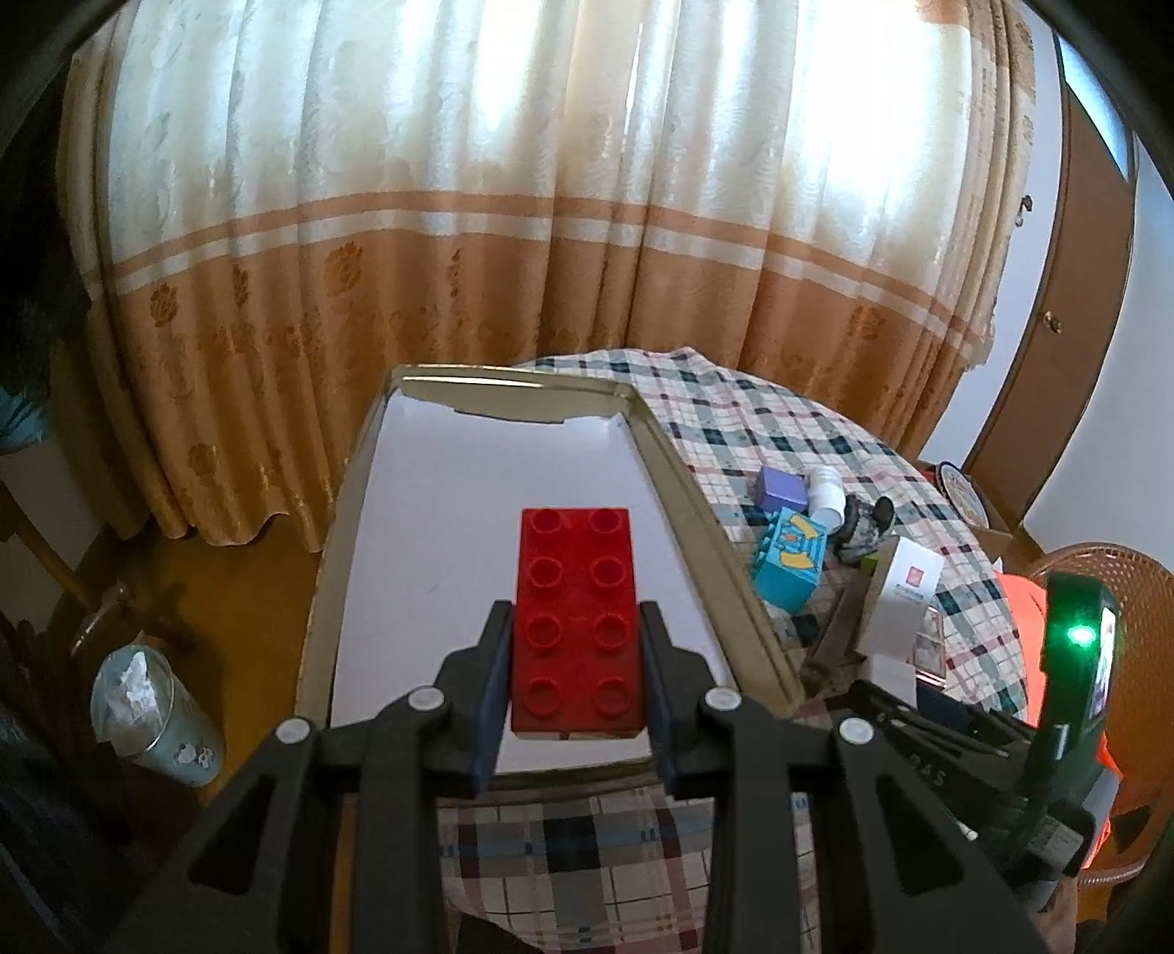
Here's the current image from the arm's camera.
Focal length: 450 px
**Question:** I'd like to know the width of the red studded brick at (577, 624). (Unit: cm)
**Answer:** 3.0 cm

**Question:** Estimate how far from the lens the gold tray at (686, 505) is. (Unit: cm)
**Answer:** 27.4 cm

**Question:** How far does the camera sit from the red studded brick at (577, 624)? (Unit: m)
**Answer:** 0.105 m

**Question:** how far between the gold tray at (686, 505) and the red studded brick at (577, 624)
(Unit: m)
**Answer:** 0.185 m

